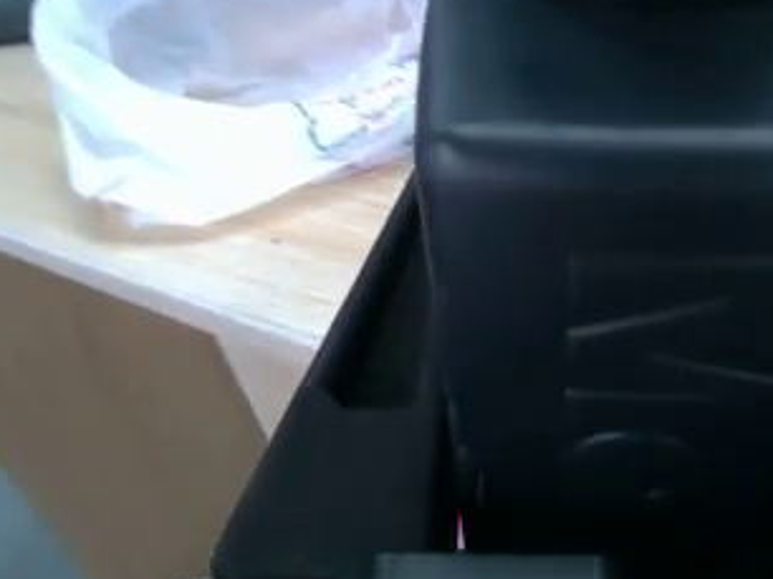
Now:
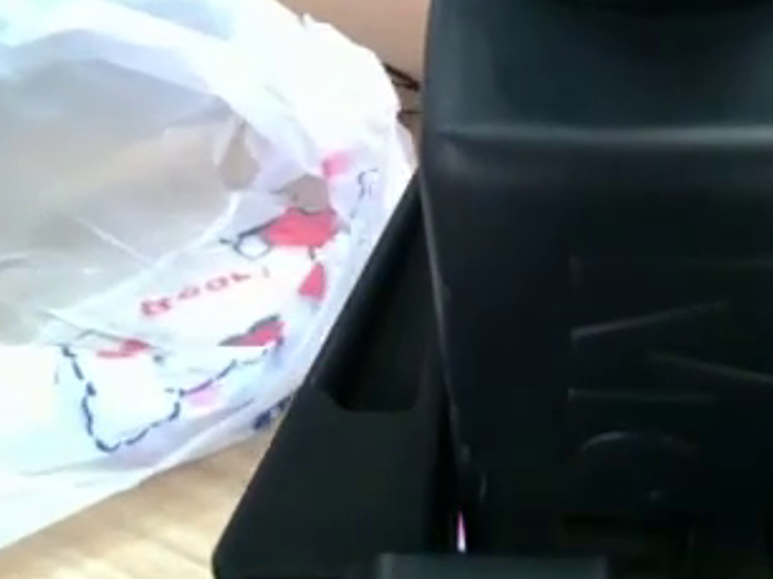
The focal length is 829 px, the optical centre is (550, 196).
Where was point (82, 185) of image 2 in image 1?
[294, 38]
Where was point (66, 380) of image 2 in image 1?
[299, 121]
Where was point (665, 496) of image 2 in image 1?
on the gripper
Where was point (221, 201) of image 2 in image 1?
[387, 40]
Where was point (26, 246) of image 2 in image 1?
[263, 76]
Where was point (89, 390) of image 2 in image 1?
[312, 121]
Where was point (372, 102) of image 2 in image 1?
out of view
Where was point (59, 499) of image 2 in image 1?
[301, 176]
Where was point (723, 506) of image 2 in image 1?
on the gripper
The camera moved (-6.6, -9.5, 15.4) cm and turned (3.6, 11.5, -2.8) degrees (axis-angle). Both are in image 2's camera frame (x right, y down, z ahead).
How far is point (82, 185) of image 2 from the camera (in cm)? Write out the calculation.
Same point in image 1: (294, 38)
Lens distortion: small
Corrected for the turn = (294, 38) rotated by (-3.6, -11.5, 2.8) degrees = (109, 63)
Parallax in y = 63 - 185 = -122 px
Pixels from centre = 63 - 196 = -133 px
Depth = (focal length * move down - pixels from centre * move ahead) / parallax = (829 * (-9.5) - (-133) * 15.4) / (-122) = (-7875.5 - (-2048.2)) / (-122) = -5827.3 / (-122) = 47.8 cm
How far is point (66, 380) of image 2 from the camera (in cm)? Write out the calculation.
Same point in image 1: (299, 121)
Lens distortion: small
Corrected for the turn = (299, 121) rotated by (-3.6, -11.5, 2.8) degrees = (108, 152)
Parallax in y = 152 - 380 = -228 px
Pixels from centre = 152 - 196 = -44 px
Depth = (focal length * move down - pixels from centre * move ahead) / parallax = (829 * (-9.5) - (-44) * 15.4) / (-228) = (-7875.5 - (-677.6)) / (-228) = -7197.9 / (-228) = 31.6 cm
